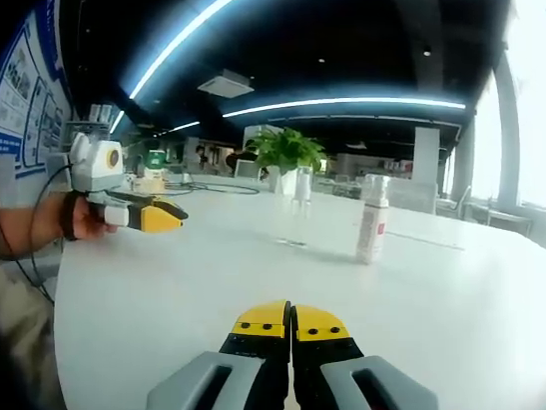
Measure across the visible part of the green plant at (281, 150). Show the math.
True size ≈ 29.0 cm
Opposite edges: (259, 152), (322, 149)
Apparent size = sqrt((322 - 259)^2 + (152 - 149)^2) = 63 px
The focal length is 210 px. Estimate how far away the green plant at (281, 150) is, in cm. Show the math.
Depth = focal length * true size / apparent size = 210 * 29.0 / 63 = 96.7 cm
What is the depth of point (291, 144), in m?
0.906
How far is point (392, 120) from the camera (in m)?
4.408
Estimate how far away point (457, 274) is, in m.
0.234
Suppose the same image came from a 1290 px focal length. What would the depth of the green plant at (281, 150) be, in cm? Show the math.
Depth = focal length * true size / apparent size = 1290 * 29.0 / 63 = 593.8 cm
